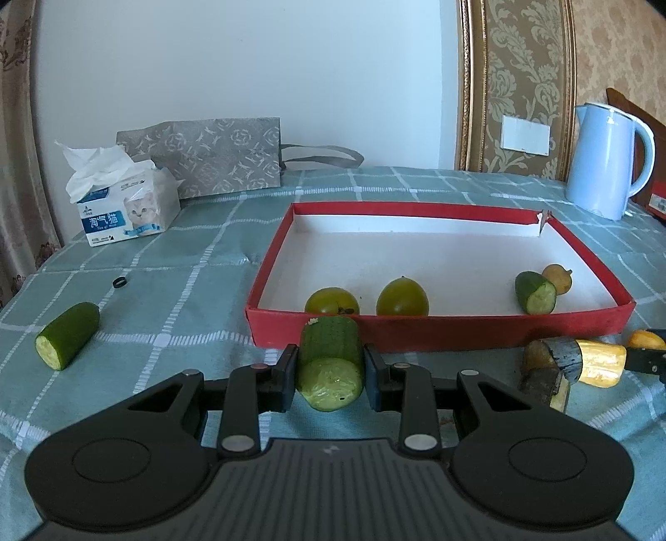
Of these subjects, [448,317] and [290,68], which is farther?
[290,68]

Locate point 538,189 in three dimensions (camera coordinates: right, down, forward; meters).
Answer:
(0.439, -0.186, 0.535)

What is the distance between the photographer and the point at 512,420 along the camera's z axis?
6.1cm

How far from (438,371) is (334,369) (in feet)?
0.289

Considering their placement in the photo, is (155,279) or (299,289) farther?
(155,279)

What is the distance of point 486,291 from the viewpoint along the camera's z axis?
0.808 feet

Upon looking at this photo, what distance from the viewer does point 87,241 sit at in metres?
0.367

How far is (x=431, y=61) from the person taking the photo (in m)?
0.633

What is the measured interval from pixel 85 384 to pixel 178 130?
412 millimetres

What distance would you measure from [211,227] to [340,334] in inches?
11.54

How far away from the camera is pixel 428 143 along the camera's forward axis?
0.754m

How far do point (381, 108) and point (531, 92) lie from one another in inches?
16.68

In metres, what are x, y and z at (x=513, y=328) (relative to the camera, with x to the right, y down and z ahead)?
(0.119, 0.033, 0.176)

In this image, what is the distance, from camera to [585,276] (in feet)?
0.784

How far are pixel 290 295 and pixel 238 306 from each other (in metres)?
0.043

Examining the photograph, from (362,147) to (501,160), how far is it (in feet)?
1.223

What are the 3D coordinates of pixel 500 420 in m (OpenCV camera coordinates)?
(0.041, 0.035, 0.062)

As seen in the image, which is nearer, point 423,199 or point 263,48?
point 423,199

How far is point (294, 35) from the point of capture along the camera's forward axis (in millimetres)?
589

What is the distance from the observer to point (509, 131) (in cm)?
64.5

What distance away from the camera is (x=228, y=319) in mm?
225

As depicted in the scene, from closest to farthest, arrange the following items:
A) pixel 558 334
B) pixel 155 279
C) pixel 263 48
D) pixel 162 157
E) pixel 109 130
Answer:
pixel 558 334, pixel 155 279, pixel 162 157, pixel 263 48, pixel 109 130

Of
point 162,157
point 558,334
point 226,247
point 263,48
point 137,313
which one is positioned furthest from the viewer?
point 263,48
